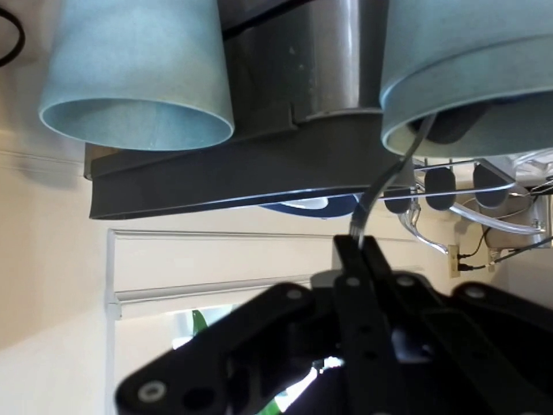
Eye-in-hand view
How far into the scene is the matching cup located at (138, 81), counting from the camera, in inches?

Around 6.5 inches.

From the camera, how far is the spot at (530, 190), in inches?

Around 48.1 inches.

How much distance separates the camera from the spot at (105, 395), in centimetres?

Around 48.4 centimetres.

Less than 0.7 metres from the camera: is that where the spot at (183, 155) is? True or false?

True.

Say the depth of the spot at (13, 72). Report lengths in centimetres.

Around 37.9 centimetres.

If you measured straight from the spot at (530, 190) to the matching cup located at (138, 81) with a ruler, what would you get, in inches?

Around 52.0 inches.

